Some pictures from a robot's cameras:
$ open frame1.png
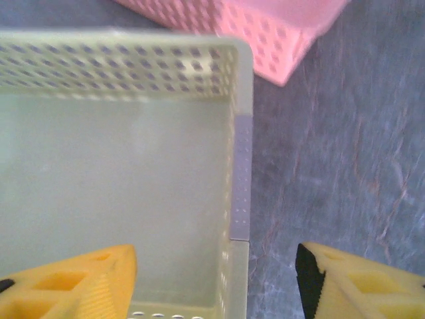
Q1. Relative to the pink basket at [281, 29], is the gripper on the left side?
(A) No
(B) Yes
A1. B

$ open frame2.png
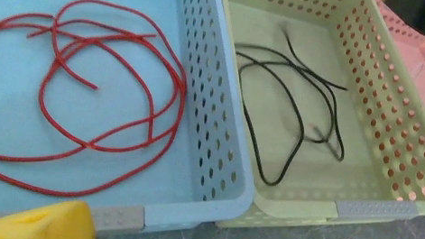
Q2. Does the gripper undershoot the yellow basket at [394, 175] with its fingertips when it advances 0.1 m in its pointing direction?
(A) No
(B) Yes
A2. B

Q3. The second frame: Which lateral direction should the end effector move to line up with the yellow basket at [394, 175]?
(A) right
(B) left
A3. A

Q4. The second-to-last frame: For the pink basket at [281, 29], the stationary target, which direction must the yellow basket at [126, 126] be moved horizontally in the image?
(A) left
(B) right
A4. B

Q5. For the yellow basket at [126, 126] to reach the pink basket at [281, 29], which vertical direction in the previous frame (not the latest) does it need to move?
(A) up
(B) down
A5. A

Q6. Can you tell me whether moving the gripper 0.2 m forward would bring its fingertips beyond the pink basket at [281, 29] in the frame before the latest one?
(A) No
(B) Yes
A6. B

